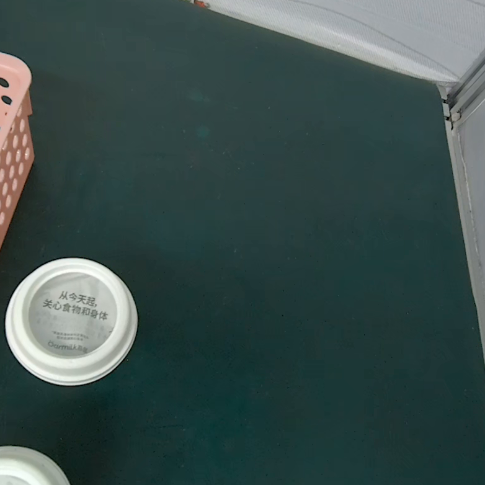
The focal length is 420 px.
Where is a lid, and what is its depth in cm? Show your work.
Position in the image: (71, 324)
Edges: (32, 273), (110, 370)
Apparent size = sqrt((110 - 32)^2 + (370 - 273)^2) = 124 px
True size ≈ 7.3 cm
Distance = focal length * true size / apparent size = 420 * 7.3 / 124 = 24.7 cm
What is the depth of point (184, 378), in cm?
32.7
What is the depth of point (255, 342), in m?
0.35
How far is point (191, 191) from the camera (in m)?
0.40
